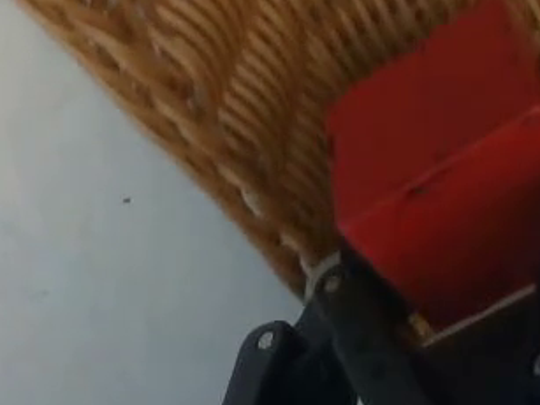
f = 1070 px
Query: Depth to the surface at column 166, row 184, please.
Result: Around 34.5 centimetres.
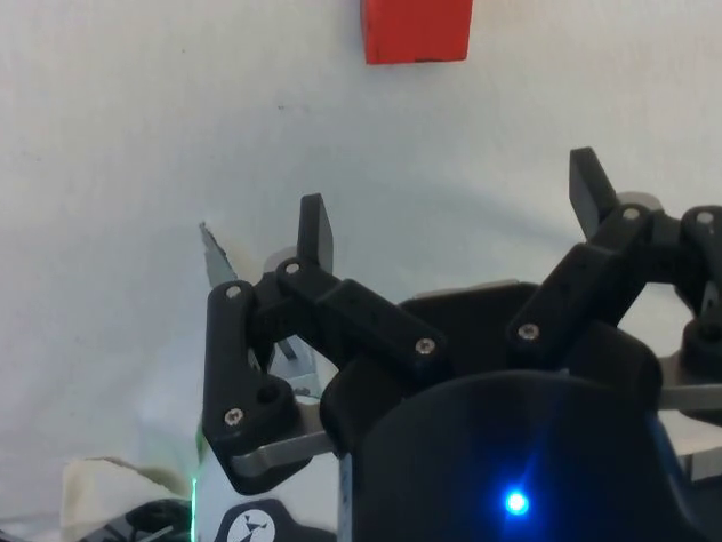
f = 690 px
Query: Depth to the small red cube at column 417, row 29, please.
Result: Around 32.7 centimetres.
